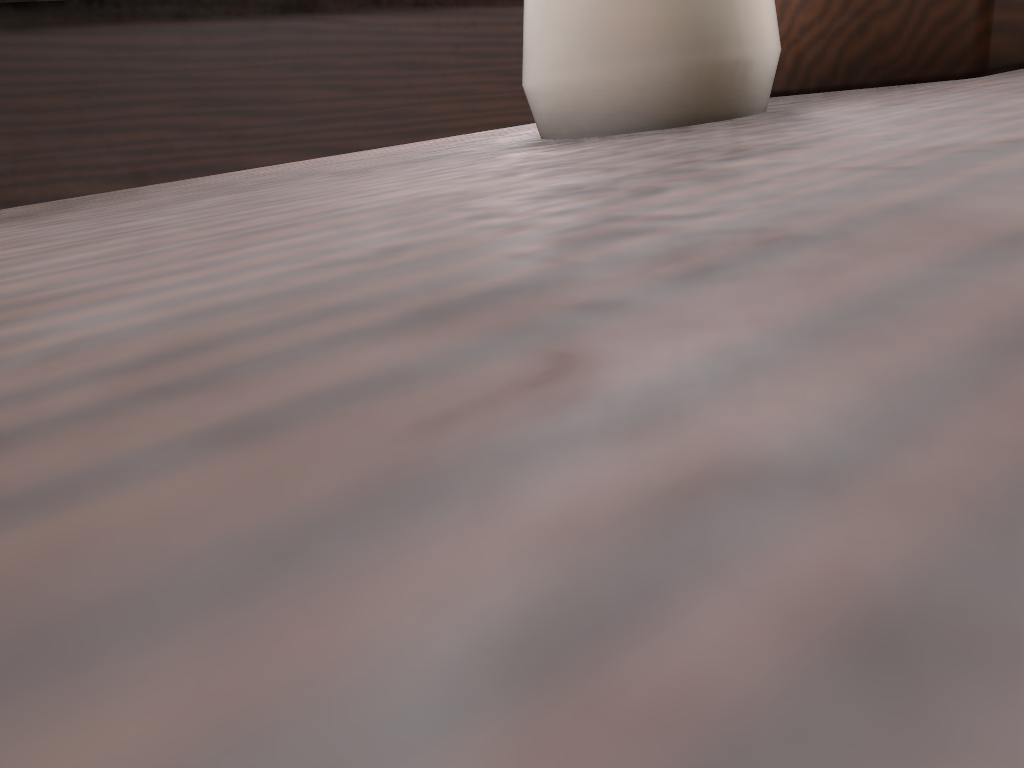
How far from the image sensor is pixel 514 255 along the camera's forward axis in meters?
0.159

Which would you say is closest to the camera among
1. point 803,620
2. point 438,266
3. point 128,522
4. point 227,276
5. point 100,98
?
point 803,620

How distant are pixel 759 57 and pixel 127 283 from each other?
43.8cm

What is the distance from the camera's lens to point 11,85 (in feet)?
4.347

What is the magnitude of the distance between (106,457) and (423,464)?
0.039m

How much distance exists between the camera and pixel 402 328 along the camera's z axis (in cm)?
11.7

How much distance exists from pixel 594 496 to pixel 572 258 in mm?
95

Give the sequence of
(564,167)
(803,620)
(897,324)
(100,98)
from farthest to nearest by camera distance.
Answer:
(100,98), (564,167), (897,324), (803,620)

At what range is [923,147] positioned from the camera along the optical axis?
9.43 inches

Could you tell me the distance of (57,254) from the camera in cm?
26.5

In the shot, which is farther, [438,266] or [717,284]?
[438,266]

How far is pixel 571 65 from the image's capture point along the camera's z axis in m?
0.485

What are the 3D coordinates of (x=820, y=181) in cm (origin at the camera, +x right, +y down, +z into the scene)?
(8.5, -5.6, 20.1)

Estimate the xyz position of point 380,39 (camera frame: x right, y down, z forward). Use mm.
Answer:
(-310, -811, 1720)

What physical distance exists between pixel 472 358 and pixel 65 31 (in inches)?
64.46

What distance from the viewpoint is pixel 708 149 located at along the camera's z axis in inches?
12.71

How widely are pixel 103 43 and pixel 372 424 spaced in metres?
1.654

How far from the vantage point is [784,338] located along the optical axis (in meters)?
0.091

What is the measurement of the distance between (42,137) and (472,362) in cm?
161.1

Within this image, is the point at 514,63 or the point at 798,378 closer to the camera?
the point at 798,378

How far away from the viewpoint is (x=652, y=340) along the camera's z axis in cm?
9.6

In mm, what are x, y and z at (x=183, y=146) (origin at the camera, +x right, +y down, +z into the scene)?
(-682, -493, 1517)

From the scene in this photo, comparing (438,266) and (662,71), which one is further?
(662,71)
